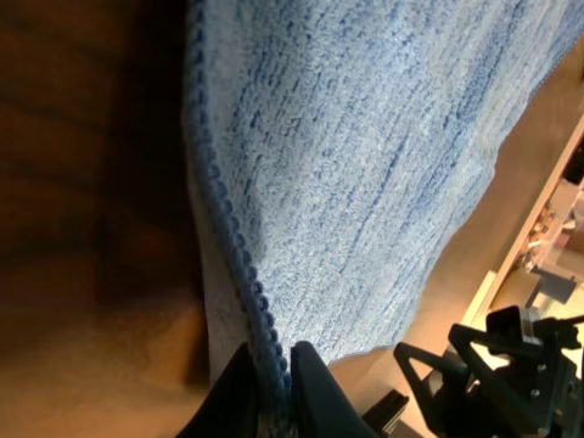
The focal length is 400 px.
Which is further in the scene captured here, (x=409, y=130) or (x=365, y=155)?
(x=409, y=130)

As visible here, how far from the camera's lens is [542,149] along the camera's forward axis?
1.866ft

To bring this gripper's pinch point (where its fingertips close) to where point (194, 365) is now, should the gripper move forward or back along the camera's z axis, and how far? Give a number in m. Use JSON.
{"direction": "forward", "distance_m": 0.028}

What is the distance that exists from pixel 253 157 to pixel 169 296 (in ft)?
0.137

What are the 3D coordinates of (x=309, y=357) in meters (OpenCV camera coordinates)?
(0.003, 0.028, 0.080)

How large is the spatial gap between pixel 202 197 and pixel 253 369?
38 mm

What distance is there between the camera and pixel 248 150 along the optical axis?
98 millimetres

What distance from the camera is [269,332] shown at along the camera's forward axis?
0.083 meters

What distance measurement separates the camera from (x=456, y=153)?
229 mm

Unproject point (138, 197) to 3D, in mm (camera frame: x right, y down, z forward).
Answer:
(-32, -4, 80)

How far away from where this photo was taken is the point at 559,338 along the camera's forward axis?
0.337 m

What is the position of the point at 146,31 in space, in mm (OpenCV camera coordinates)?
(-25, -33, 67)

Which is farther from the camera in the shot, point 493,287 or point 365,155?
point 493,287

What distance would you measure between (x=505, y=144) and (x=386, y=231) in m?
0.226

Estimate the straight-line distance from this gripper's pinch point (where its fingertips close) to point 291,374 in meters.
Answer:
0.022

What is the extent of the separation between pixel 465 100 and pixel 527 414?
21.0 centimetres

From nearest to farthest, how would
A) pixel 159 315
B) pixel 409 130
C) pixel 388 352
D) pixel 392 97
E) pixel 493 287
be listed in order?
1. pixel 159 315
2. pixel 392 97
3. pixel 409 130
4. pixel 388 352
5. pixel 493 287

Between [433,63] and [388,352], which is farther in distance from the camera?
[388,352]

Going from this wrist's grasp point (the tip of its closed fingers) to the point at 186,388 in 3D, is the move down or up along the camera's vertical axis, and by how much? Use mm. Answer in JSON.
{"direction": "down", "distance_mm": 21}

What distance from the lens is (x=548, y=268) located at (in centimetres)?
154.4

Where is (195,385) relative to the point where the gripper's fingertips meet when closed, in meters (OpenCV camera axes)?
(-0.026, 0.021, 0.034)

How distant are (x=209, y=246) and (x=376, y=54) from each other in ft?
0.256

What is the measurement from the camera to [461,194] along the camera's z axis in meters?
0.280

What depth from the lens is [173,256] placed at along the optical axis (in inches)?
3.74

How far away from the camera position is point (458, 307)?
648mm

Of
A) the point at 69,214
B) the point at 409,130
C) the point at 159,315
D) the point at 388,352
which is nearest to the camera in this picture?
the point at 69,214

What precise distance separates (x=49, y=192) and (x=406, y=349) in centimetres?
35.0
